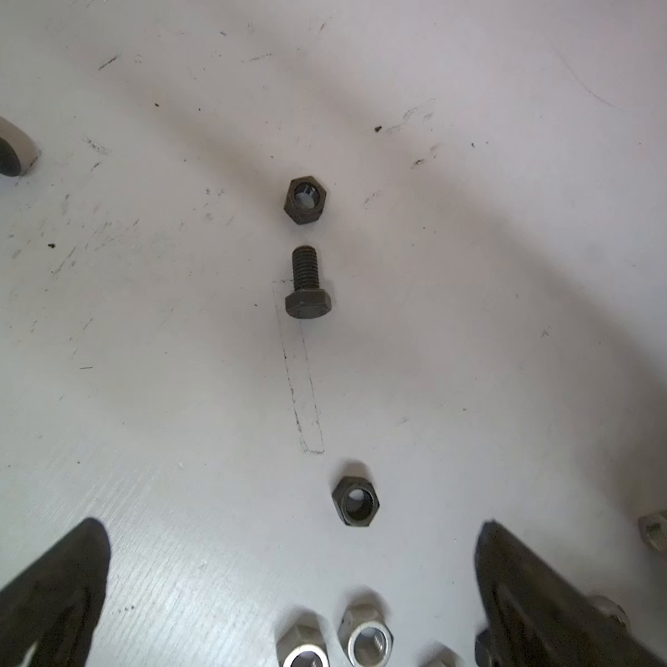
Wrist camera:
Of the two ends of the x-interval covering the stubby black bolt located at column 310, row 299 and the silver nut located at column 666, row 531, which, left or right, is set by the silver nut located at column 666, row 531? right
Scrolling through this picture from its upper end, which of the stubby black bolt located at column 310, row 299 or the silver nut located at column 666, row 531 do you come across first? the stubby black bolt
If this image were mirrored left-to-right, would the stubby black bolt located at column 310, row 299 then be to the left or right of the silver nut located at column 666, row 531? right
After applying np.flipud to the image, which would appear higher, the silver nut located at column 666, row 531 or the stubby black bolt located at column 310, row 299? the silver nut
